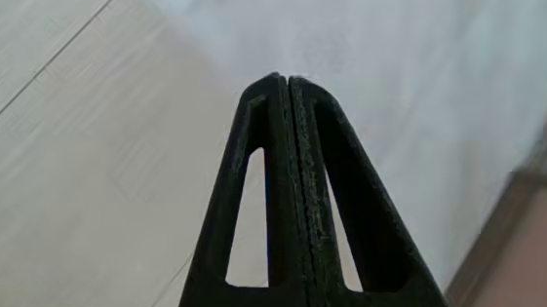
### Where along the depth axis is the point at (404, 49), counting from the camera?
(A) 17.1cm
(B) 75.4cm
(C) 36.0cm
(B)

### How far away from the viewer does the point at (91, 142) sit?
(A) 7.2cm
(B) 13.8cm
(C) 26.4cm
(D) 50.8cm
(D)

### Given the point at (515, 249) and the point at (311, 54), return the one farther from the camera.
(A) the point at (515, 249)
(B) the point at (311, 54)
(A)

### How far is the point at (208, 56) from me, looking through this camera?
(A) 28.0cm
(B) 118.8cm
(C) 57.7cm
(D) 244.7cm
(C)

### I want to know how far the point at (176, 108) is from the point at (512, 155).
(A) 55.2cm
(B) 30.0cm
(A)

### Determine whether the point at (176, 108) is positioned at a distance of less than 30cm from the camera.
(A) Yes
(B) No
(B)

### Guess how far the point at (512, 155) is from the lens.
(A) 191.3cm
(B) 20.9cm
(C) 91.5cm
(D) 43.7cm
(C)

### What is the distance between the point at (91, 142) and the point at (208, 56), measured point to point?
(A) 7.2cm
(B) 13.8cm
(B)

